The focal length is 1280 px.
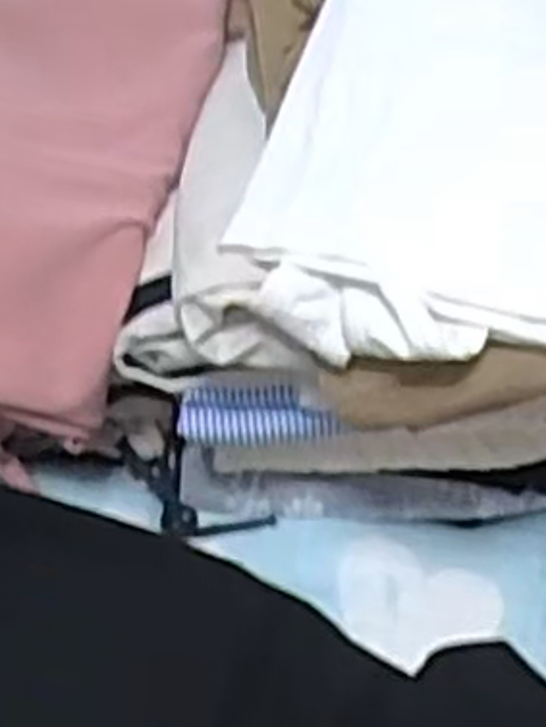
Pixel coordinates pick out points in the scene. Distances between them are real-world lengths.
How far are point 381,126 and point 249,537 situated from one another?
9.76 inches

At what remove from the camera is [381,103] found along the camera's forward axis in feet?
1.825

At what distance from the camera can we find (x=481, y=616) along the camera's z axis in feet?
2.235

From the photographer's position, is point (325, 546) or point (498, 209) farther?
point (325, 546)

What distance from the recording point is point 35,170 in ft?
2.086

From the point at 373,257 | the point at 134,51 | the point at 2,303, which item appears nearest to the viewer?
the point at 373,257

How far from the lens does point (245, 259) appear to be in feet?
1.815

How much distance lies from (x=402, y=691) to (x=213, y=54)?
342mm

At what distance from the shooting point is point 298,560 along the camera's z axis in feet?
2.257

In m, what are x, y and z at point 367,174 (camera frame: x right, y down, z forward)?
(0.039, -0.079, 0.544)

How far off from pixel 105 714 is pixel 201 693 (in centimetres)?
5.0

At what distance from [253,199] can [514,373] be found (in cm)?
13.5

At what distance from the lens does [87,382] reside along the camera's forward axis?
24.25 inches

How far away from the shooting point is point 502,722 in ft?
1.957

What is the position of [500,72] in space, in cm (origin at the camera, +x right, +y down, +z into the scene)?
(9.6, -12.3, 55.7)

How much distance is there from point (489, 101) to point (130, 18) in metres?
0.222

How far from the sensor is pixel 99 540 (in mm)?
653

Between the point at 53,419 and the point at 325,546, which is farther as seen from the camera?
the point at 325,546

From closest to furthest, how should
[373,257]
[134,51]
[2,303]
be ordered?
[373,257]
[2,303]
[134,51]

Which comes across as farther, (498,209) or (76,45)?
(76,45)

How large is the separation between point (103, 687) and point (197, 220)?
24.1 cm

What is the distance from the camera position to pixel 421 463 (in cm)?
67.2

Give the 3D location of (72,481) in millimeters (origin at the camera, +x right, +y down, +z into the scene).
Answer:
(-112, 66, 707)
